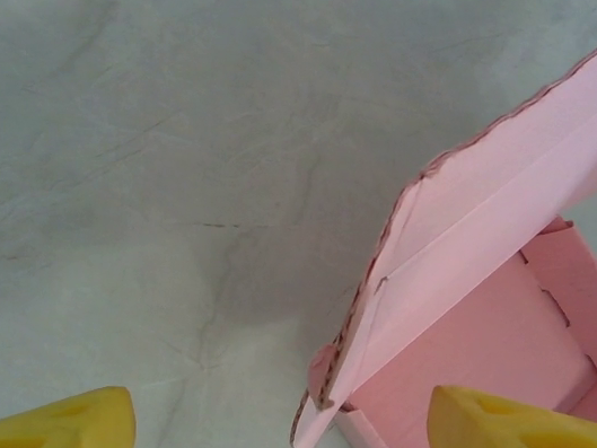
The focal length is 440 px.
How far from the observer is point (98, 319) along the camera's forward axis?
195mm

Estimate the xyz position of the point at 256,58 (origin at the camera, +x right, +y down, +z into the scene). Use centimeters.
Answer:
(-2.3, -9.0, 24.4)

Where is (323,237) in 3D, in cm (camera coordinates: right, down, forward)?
(1.3, 0.7, 23.4)

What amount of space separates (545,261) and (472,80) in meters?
0.12

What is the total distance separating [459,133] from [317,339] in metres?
0.15

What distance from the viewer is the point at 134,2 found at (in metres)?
0.23

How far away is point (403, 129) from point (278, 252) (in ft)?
0.34

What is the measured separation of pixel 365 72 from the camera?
0.26 meters

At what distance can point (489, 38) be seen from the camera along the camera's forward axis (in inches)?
11.56

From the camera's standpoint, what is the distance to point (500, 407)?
0.260 feet

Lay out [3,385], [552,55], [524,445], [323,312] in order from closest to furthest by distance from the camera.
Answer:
[524,445], [3,385], [323,312], [552,55]

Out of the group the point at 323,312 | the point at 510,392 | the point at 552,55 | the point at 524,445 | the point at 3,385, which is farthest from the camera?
the point at 552,55

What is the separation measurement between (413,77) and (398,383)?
17.6 cm

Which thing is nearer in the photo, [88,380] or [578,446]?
[578,446]

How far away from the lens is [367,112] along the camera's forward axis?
0.26 metres

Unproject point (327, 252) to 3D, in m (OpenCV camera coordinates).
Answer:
(0.015, 0.015, 0.234)

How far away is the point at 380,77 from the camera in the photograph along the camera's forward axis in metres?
0.26

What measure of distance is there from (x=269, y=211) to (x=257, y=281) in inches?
1.44

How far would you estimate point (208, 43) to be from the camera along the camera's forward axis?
0.779ft

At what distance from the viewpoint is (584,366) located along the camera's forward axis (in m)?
0.27

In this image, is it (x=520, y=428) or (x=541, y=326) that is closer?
(x=520, y=428)

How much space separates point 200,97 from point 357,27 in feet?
0.34
